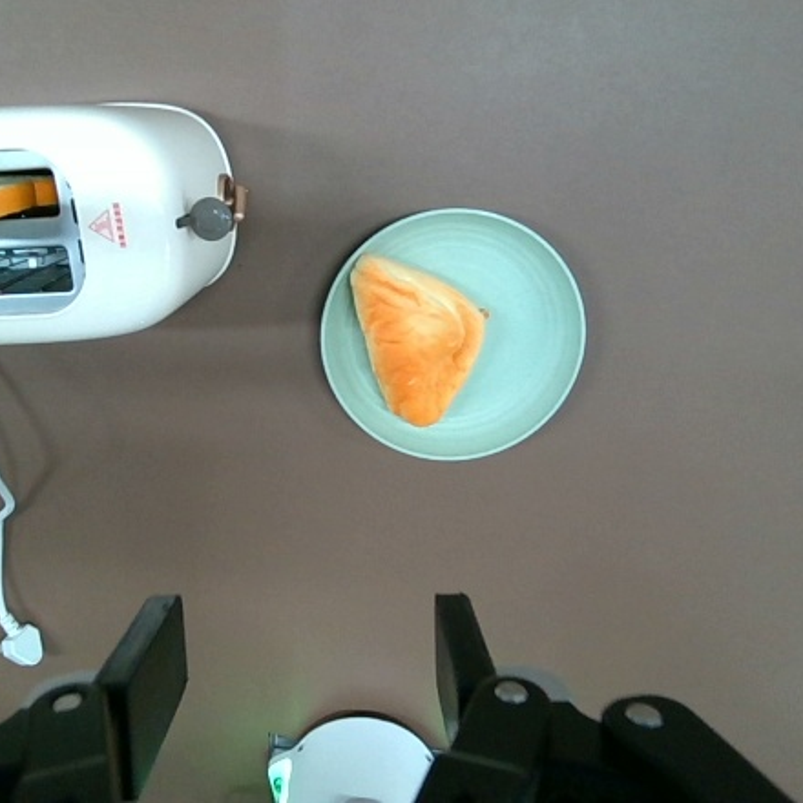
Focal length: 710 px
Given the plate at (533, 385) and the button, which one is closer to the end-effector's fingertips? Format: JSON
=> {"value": "button"}
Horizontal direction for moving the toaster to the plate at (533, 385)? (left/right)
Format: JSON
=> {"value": "right"}
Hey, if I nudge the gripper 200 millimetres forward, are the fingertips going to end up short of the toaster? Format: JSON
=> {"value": true}
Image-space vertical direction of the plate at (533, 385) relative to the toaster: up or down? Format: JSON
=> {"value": "down"}
